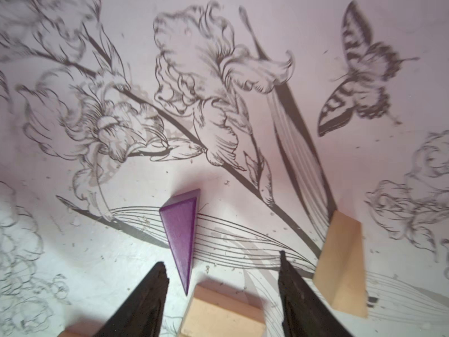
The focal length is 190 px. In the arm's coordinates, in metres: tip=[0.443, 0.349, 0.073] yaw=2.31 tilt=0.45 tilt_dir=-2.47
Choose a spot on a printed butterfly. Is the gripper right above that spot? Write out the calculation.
Printed butterfly: at (373, 61)
Going straight down, the gripper lands at: (221, 230)
Offset right in the picture ~ 0.119 m
Offset up in the picture ~ 0.127 m
Picture right, in the arm's axes = (cos(yaw), sin(yaw)) = (cos(2.31), sin(2.31)) = (-0.674, 0.739)
Picture up, in the arm's axes = (-sin(yaw), cos(yaw)) = (-0.739, -0.674)
Move = offset right * picture right + offset up * picture up = 0.119 * (-0.674, 0.739) + 0.127 * (-0.739, -0.674) = (-0.174, 0.002) m
Goal = tip + move = (0.443, 0.349) + (-0.174, 0.002) = (0.269, 0.351) m
Length of the move = sqrt((-0.174)**2 + 0.002**2) = 0.174 m
Lined up (within 0.02 m)? 0.174 >= 0.02, so no
